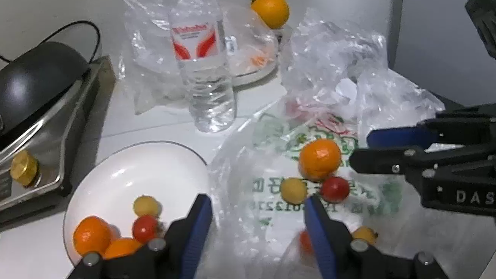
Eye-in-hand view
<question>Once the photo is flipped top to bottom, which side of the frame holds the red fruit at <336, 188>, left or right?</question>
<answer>right</answer>
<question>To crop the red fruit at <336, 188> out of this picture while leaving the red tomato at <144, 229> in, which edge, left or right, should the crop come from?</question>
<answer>right</answer>
